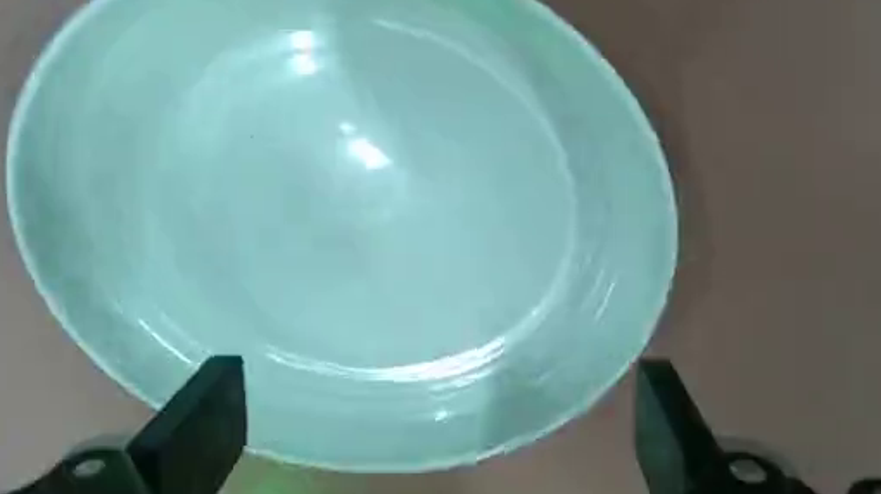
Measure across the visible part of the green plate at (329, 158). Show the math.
Real size ≈ 18.8 cm
Edges: (40, 60), (646, 338)
Apparent size = sqrt((646 - 40)^2 + (338 - 60)^2) = 667 px
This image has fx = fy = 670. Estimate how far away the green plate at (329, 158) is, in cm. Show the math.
Distance = focal length * real size / apparent size = 670 * 18.8 / 667 = 18.9 cm
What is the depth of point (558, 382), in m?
0.23
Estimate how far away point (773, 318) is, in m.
0.23
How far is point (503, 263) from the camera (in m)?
0.22
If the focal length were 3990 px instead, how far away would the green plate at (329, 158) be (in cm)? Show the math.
Distance = focal length * real size / apparent size = 3990 * 18.8 / 667 = 112.5 cm
